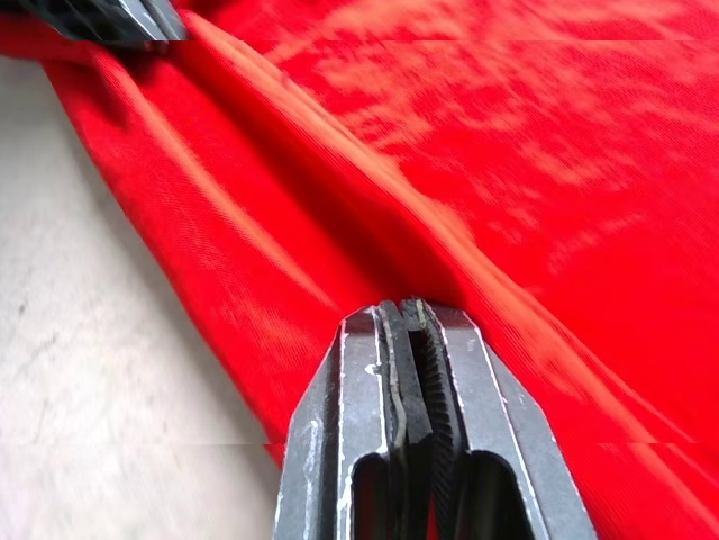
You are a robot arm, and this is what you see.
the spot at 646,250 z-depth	10.0 centimetres
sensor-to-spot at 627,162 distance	11.3 centimetres
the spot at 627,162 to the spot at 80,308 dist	15.2 centimetres
